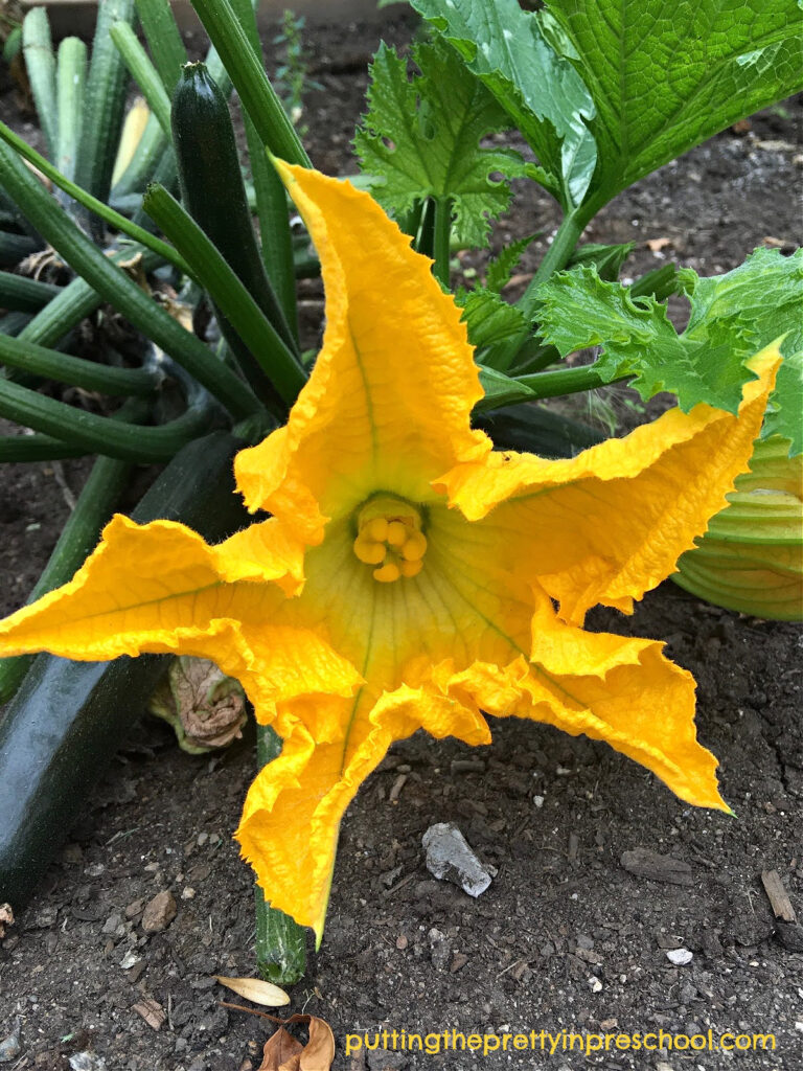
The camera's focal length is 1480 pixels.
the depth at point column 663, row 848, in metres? 0.496 meters.
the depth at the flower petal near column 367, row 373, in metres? 0.419 meters.
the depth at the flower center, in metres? 0.468 meters.
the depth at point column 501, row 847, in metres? 0.499 meters.
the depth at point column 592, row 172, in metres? 0.525 meters.
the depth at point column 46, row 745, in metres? 0.501 meters.
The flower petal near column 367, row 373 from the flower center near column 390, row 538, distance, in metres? 0.068 meters.
